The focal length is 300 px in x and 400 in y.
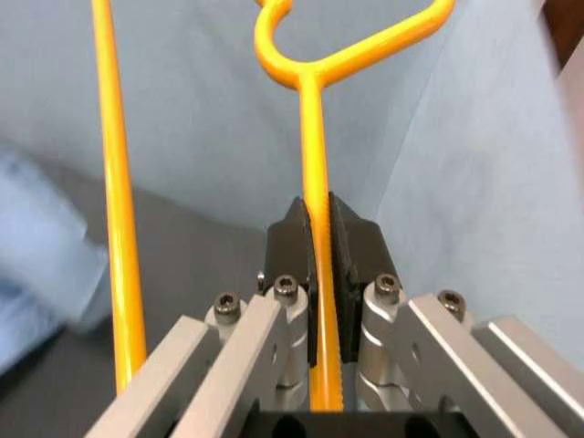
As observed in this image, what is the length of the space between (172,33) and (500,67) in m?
0.38

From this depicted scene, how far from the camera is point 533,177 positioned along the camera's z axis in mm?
236

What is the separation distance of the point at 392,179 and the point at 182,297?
294 mm

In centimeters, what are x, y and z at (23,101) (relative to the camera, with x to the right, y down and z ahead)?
(-41.9, -14.1, 46.0)

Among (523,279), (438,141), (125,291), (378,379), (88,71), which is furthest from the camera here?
(88,71)

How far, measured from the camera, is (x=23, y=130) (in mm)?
481

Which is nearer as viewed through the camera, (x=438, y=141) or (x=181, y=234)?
(x=438, y=141)

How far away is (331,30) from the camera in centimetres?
34.6

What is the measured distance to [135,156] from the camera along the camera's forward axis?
0.47 meters

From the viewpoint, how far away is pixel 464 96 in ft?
0.99

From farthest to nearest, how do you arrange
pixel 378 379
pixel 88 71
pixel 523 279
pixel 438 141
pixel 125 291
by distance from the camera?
pixel 88 71 → pixel 438 141 → pixel 523 279 → pixel 125 291 → pixel 378 379

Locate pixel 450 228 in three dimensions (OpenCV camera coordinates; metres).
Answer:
(0.149, 0.005, 0.274)

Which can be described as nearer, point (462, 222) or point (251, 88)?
point (462, 222)

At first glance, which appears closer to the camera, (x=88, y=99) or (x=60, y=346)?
(x=60, y=346)

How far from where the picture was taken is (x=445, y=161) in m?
0.30

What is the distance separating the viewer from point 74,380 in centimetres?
27.5

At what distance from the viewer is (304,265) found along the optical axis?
0.10m

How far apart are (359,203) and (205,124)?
236 mm

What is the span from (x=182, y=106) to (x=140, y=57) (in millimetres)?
71

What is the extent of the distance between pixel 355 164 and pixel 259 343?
35.9 cm

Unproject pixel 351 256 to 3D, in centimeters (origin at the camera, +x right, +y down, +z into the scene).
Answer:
(2.1, 0.9, 10.0)

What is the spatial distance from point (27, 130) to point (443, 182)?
61.3cm

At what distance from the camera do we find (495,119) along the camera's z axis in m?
0.27
